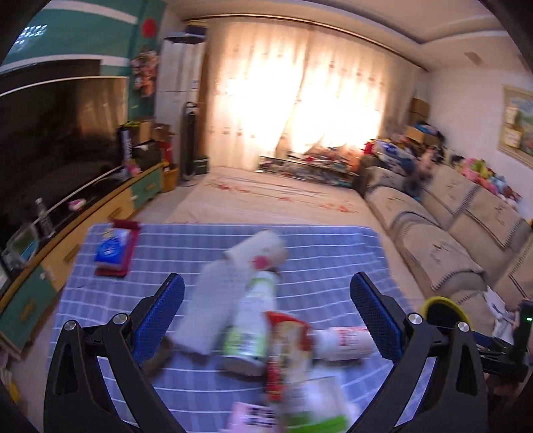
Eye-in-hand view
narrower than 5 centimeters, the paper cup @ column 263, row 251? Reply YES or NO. NO
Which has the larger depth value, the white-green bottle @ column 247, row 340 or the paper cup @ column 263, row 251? Between the white-green bottle @ column 247, row 340 and the paper cup @ column 263, row 251, the one lying at greater depth is the paper cup.
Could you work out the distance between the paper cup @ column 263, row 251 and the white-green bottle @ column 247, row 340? In the real scene, the paper cup @ column 263, row 251 and the white-green bottle @ column 247, row 340 are separated by 15.0 centimeters, point to point.
